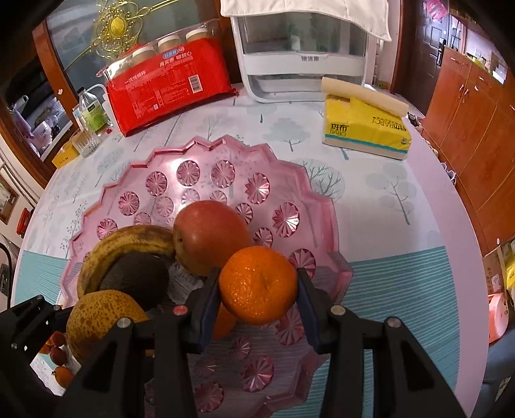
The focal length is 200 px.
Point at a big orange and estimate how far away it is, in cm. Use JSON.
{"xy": [258, 279], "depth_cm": 9.3}
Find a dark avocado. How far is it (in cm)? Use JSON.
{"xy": [140, 275], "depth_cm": 14.1}
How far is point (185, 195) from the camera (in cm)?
21.3
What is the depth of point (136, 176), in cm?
19.8
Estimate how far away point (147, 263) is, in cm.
15.1
